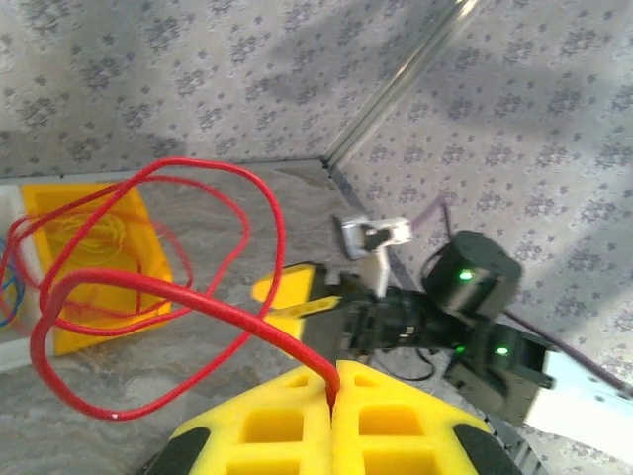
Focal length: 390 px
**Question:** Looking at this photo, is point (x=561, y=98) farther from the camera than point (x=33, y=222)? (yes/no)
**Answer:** yes

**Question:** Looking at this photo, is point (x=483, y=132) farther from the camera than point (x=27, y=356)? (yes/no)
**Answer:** yes

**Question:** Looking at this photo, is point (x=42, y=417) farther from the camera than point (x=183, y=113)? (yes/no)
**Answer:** no

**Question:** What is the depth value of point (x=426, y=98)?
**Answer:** around 30.7 inches

